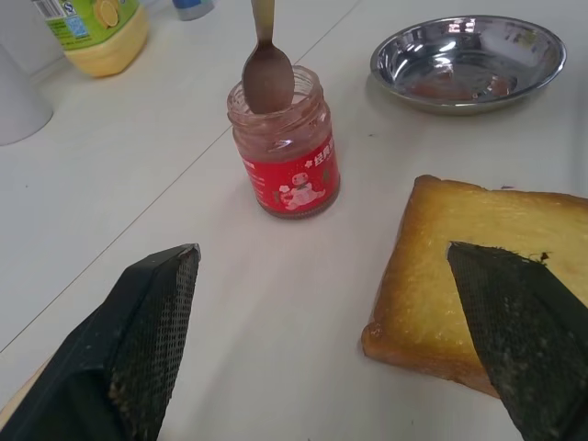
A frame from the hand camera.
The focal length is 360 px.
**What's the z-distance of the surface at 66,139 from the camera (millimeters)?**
Close to 377 mm.

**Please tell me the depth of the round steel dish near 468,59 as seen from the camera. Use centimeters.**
Approximately 31.0 cm.

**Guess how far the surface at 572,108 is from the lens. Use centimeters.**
25.7 cm or so.

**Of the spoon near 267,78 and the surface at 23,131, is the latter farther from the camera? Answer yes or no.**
yes

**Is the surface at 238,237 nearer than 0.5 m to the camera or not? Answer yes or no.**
yes

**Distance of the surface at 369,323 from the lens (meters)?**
Close to 0.161 m.

